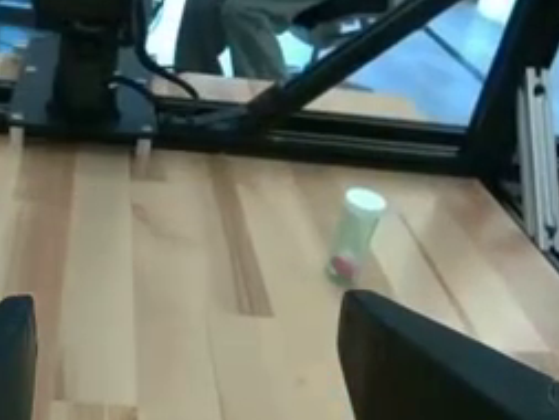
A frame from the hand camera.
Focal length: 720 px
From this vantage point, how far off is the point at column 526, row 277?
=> The depth is 573 millimetres.
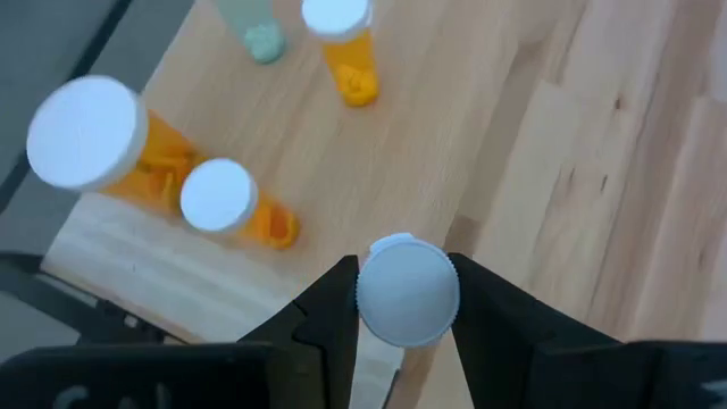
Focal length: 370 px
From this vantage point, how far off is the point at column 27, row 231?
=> The depth is 1243 millimetres.
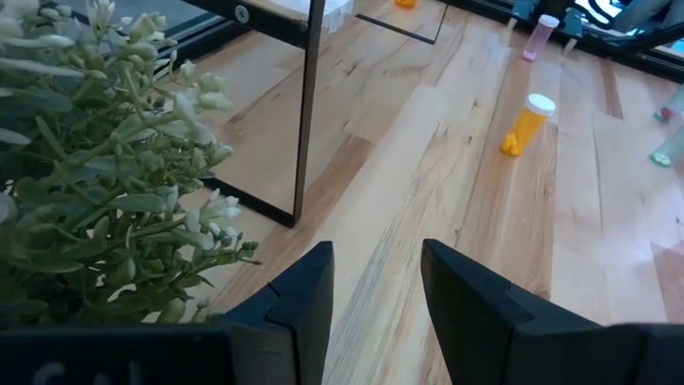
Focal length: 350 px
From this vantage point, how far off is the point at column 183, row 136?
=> The depth is 106 millimetres.
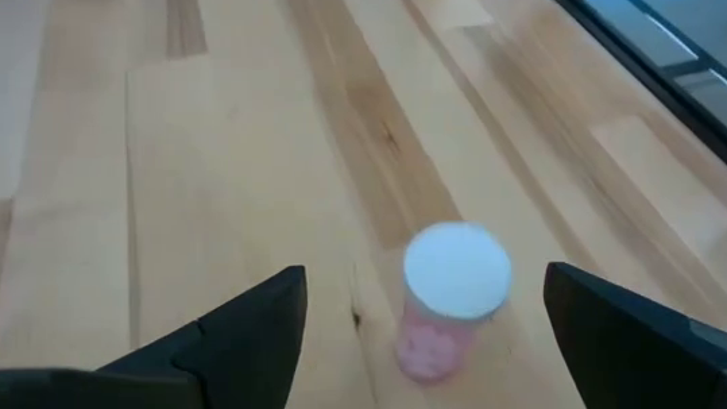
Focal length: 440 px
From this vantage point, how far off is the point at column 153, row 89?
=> The depth is 234 millimetres.
